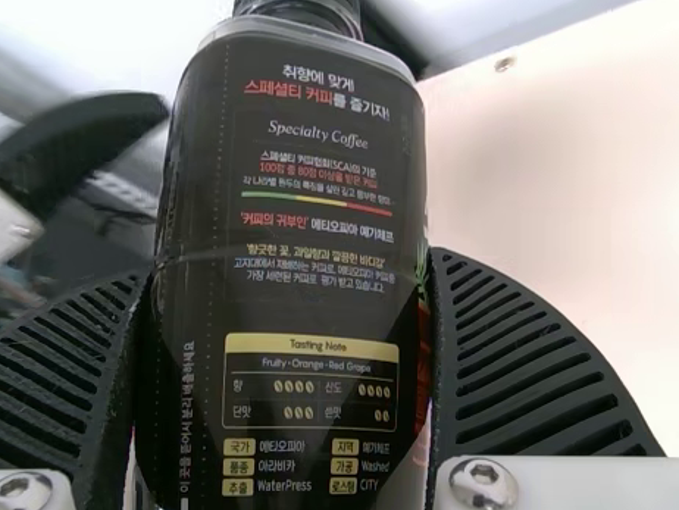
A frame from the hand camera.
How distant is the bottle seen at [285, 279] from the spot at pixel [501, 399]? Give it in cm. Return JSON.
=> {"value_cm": 4.0}
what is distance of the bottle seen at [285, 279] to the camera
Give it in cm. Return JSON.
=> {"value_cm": 9.9}
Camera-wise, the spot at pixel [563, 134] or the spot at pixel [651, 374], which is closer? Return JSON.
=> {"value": "spot at pixel [651, 374]"}
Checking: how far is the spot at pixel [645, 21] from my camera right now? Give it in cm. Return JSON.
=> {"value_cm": 43.1}
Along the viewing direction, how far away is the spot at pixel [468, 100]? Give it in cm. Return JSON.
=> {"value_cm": 54.3}
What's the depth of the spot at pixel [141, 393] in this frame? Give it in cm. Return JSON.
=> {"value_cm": 10.1}
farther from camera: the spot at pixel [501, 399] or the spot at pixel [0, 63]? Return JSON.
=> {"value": "spot at pixel [0, 63]"}
